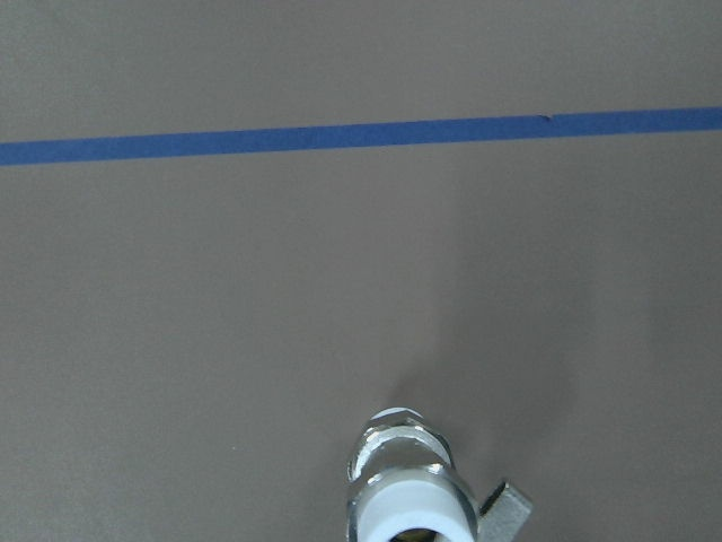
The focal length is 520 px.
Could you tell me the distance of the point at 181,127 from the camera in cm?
23.3

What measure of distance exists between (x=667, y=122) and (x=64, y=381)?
296mm

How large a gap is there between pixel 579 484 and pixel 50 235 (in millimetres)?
266

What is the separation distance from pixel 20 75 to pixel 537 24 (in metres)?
0.231

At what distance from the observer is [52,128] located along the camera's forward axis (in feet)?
0.767

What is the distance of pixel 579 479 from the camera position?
240 mm

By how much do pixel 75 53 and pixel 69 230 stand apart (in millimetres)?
79

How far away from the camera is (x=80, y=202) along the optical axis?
23.5 cm

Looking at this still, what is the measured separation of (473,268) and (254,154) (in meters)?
0.110

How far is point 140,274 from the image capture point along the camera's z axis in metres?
0.236

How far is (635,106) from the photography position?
0.232 meters

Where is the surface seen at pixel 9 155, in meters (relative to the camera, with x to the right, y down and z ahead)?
(-0.158, -0.053, 0.235)

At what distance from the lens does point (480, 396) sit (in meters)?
0.238

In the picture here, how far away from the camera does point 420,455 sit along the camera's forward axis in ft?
0.580

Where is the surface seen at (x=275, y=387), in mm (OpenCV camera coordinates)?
(-39, 52, 238)

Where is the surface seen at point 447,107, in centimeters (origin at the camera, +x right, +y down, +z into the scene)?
(3.8, -7.3, 23.2)

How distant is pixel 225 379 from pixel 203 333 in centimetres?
2.3

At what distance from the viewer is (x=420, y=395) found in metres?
0.238
